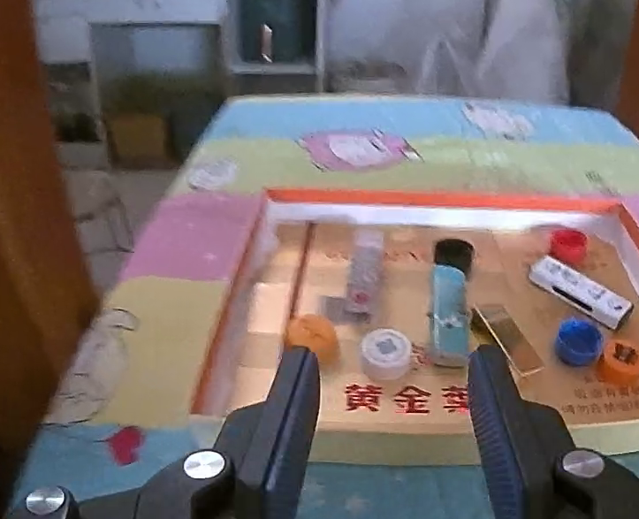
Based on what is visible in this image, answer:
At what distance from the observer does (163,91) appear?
1956 millimetres

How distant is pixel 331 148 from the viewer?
57.5 cm

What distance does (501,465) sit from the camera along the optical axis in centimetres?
8.3

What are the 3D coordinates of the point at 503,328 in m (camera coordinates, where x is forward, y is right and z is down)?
(0.314, 0.110, 0.043)

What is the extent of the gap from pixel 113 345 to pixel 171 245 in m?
0.115

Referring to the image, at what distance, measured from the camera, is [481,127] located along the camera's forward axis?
2.020 feet

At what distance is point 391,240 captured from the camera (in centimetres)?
42.4

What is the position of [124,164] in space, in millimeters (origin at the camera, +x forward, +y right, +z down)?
(1976, -759, -348)

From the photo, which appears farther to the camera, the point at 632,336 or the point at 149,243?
the point at 149,243

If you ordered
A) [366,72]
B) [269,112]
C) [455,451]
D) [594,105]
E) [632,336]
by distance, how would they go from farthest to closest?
[366,72]
[594,105]
[269,112]
[632,336]
[455,451]

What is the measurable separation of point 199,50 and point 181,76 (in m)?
0.130

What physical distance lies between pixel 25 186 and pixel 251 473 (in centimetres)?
26.2

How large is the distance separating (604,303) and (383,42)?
75.79 inches

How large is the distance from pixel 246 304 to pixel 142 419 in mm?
108

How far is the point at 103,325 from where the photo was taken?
347 millimetres

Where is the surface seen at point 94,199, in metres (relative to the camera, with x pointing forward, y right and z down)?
(1.281, -0.572, -0.141)

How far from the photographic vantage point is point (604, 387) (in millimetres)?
290

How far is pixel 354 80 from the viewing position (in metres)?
1.894

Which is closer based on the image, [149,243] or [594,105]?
[149,243]

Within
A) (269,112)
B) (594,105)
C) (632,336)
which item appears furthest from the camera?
(594,105)

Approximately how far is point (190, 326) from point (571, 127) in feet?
1.748

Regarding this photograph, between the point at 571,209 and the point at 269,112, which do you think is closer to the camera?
the point at 571,209

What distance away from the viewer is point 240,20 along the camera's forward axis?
1.717m
